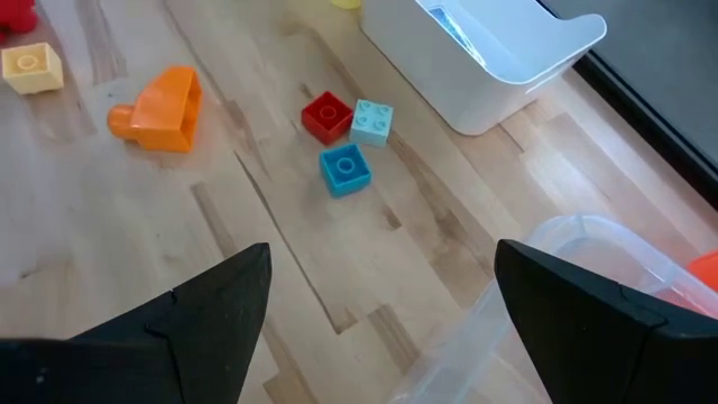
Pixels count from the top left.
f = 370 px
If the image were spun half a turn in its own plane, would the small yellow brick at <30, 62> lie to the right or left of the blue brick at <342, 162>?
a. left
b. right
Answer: b. right
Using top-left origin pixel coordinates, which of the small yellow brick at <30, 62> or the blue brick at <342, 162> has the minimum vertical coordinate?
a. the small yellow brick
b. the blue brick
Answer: a. the small yellow brick
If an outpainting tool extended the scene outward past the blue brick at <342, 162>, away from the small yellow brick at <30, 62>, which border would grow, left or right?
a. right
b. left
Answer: a. right
